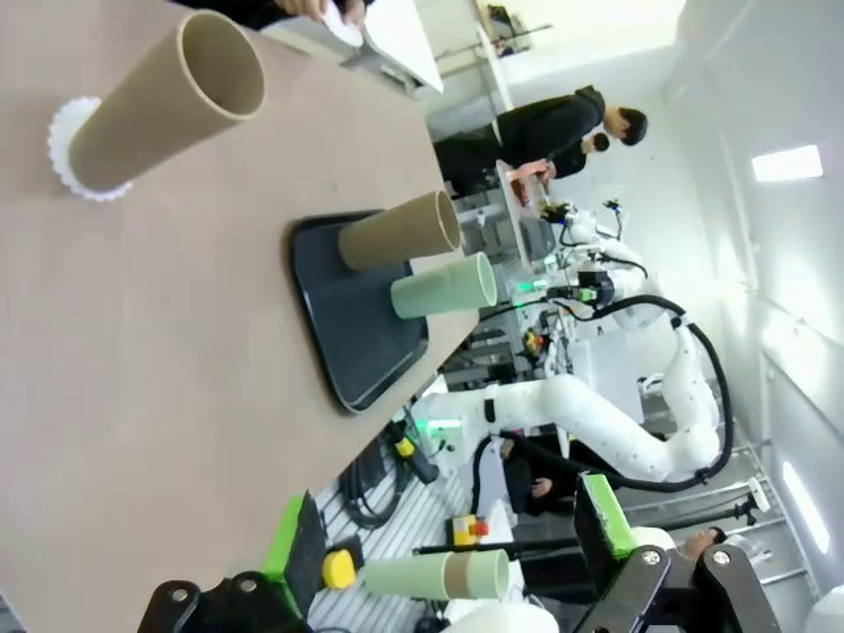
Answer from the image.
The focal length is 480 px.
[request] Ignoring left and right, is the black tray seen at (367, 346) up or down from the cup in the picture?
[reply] down
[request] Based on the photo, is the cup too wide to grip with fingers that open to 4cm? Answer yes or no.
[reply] Yes
